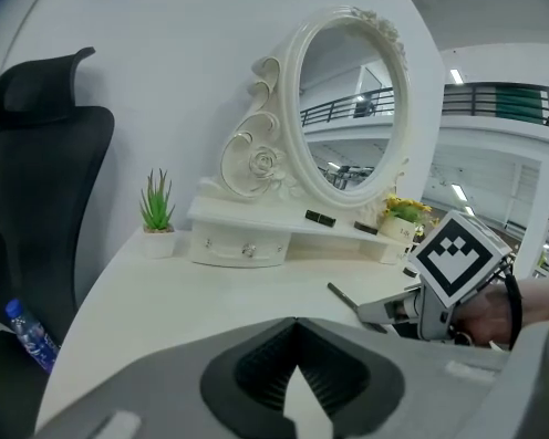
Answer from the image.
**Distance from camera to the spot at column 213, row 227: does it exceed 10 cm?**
yes

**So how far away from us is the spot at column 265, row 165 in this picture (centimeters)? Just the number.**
34.2

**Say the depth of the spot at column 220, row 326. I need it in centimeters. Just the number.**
15.7

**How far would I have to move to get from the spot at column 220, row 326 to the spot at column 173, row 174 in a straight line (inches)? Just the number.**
13.6

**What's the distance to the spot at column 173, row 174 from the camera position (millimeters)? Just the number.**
356

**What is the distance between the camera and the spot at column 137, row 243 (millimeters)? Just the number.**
250

